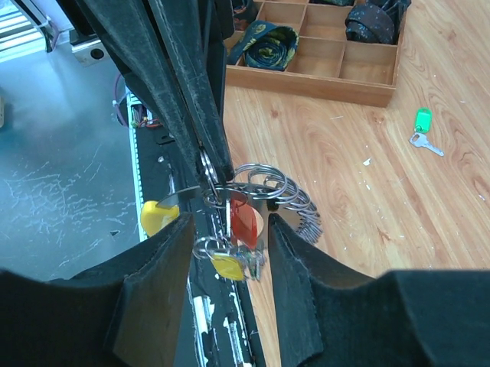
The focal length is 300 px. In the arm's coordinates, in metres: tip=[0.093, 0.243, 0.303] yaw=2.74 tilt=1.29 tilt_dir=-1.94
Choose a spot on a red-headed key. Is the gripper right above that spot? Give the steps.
Red-headed key: pixel (243, 218)
Going straight down, the gripper lands at: (229, 220)
Error right in the image ~ 0.010 m
Error up in the image ~ -0.006 m
Image right, in the arm's axes = (cos(yaw), sin(yaw)) = (cos(2.74), sin(2.74)) = (-0.920, 0.391)
Image up, in the arm's axes = (-sin(yaw), cos(yaw)) = (-0.391, -0.920)
Move = error right * image right + error up * image up = 0.010 * (-0.920, 0.391) + (-0.006) * (-0.391, -0.920) = (-0.007, 0.009) m
New position = tip + move = (0.093, 0.243) + (-0.007, 0.009) = (0.086, 0.252) m
Distance to move = sqrt((-0.007)**2 + 0.009**2) = 0.011 m
Lined up (within 0.02 m)? 0.011 < 0.02, so yes
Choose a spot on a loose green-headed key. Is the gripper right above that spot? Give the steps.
Loose green-headed key: pixel (422, 122)
Going straight down, the gripper lands at: (229, 220)
Error right in the image ~ 0.260 m
Error up in the image ~ 0.235 m
Image right, in the arm's axes = (cos(yaw), sin(yaw)) = (cos(2.74), sin(2.74)) = (-0.920, 0.391)
Image up, in the arm's axes = (-sin(yaw), cos(yaw)) = (-0.391, -0.920)
Move = error right * image right + error up * image up = 0.260 * (-0.920, 0.391) + 0.235 * (-0.391, -0.920) = (-0.331, -0.115) m
New position = tip + move = (0.093, 0.243) + (-0.331, -0.115) = (-0.238, 0.128) m
Distance to move = sqrt((-0.331)**2 + (-0.115)**2) = 0.350 m
Lined up (within 0.02 m)? 0.350 >= 0.02, so no
